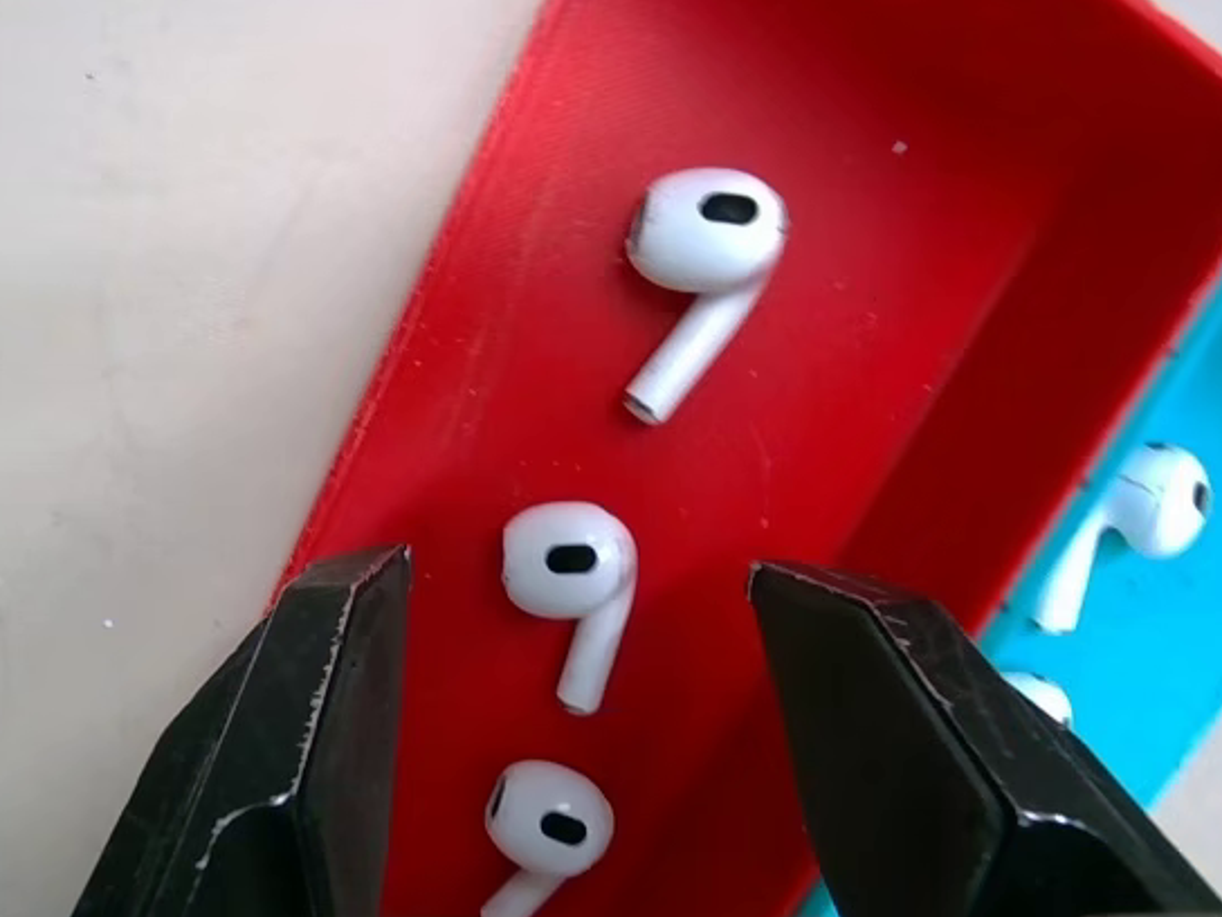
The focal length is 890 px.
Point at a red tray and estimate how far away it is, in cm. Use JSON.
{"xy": [980, 284], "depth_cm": 11.7}
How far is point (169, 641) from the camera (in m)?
0.121
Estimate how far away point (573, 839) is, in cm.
11.8
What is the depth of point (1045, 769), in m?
0.064
